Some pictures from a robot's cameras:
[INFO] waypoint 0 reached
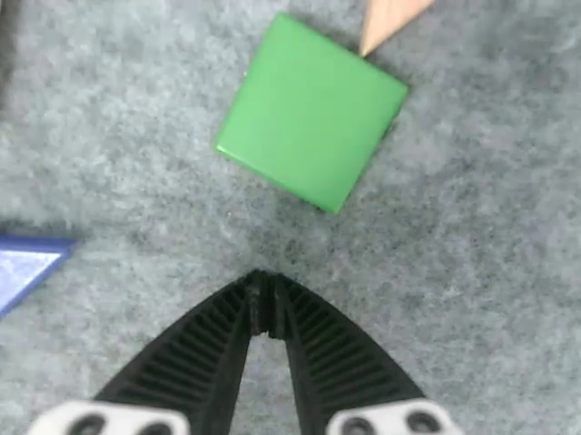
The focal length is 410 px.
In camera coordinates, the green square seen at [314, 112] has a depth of ninety-six millimetres.
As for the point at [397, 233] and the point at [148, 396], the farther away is the point at [397, 233].
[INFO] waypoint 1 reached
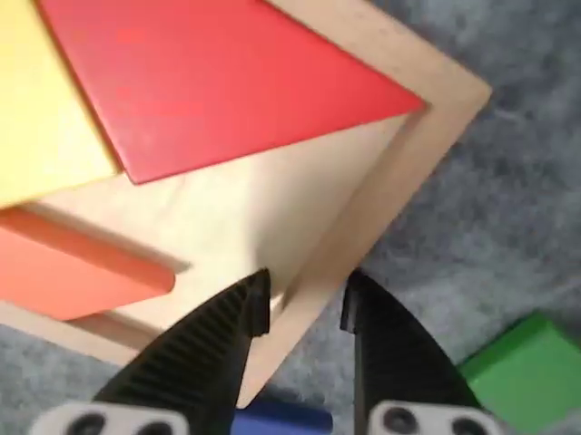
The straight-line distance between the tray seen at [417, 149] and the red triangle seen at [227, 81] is forty-seven millimetres.
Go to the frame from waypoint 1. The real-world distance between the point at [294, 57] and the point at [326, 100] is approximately eleven millimetres.
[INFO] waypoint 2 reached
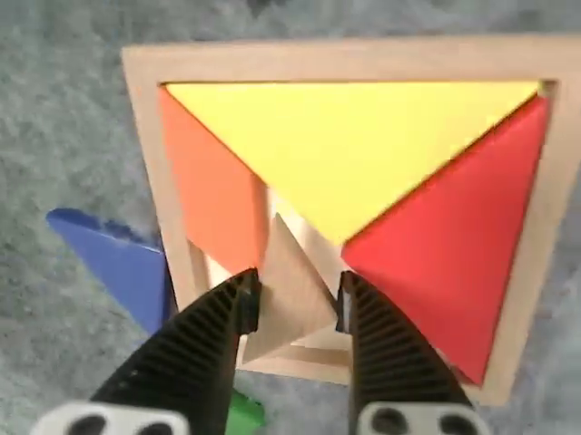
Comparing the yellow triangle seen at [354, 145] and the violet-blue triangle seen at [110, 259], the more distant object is the violet-blue triangle.
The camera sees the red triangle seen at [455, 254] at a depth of one hundred twenty-nine millimetres.
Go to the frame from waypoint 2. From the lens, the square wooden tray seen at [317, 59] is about one hundred ten millimetres away.
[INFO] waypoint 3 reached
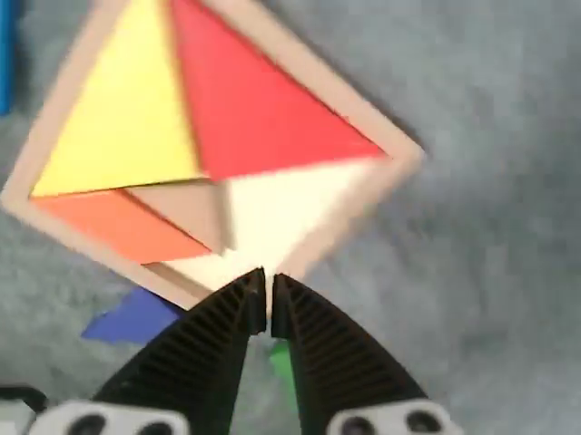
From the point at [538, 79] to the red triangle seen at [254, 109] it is one hundred nine millimetres.
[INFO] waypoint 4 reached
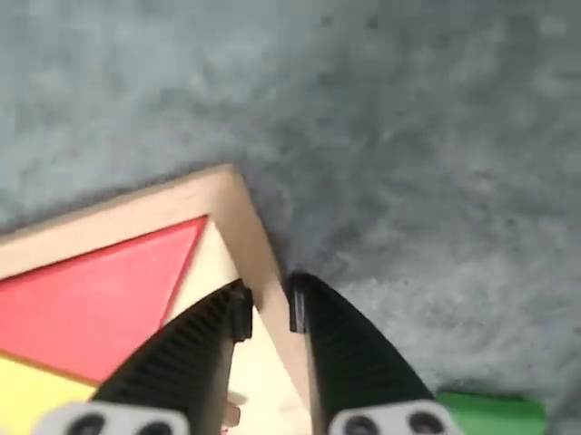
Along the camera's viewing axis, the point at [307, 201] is one hundred six millimetres out.
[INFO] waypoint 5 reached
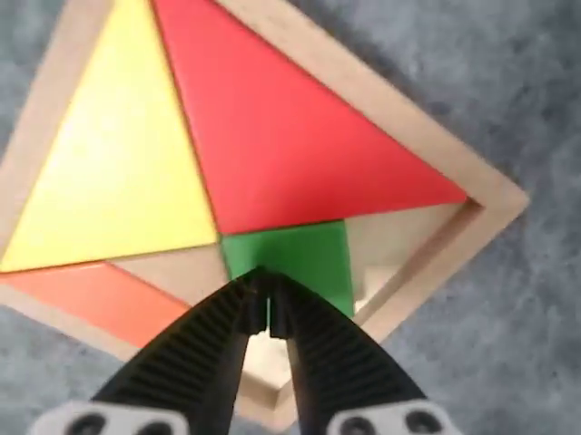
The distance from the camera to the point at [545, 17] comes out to one hundred five millimetres.
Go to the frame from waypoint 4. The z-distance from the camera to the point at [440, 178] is one hundred one millimetres.
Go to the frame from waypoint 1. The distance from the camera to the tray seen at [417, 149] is ninety-eight millimetres.
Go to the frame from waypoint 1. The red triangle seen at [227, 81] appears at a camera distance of eighty-nine millimetres.
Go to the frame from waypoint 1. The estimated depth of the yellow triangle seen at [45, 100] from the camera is ninety-one millimetres.
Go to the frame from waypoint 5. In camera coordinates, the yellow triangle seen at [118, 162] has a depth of one hundred twelve millimetres.
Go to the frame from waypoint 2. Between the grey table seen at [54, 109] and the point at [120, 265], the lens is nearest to the grey table seen at [54, 109].
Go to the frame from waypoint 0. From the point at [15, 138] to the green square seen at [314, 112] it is seventy-four millimetres.
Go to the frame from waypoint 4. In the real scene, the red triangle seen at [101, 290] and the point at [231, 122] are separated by sixty-eight millimetres, point to point.
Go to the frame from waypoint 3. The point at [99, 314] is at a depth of two hundred six millimetres.
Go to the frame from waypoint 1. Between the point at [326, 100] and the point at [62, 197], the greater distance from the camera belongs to the point at [62, 197].
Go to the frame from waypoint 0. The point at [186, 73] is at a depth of one hundred one millimetres.
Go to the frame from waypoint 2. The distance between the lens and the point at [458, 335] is one hundred forty-five millimetres.
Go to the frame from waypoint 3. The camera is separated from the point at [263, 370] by two hundred twenty-two millimetres.
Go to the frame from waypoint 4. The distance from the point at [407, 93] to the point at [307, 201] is thirty-five millimetres.
